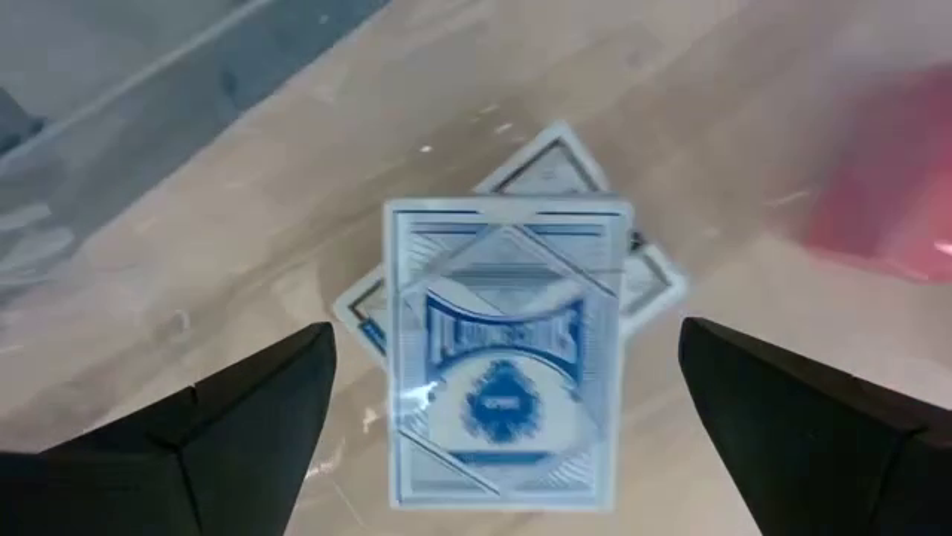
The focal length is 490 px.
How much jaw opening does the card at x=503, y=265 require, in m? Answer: Roughly 0.062 meters
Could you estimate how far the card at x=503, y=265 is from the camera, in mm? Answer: Roughly 125 millimeters
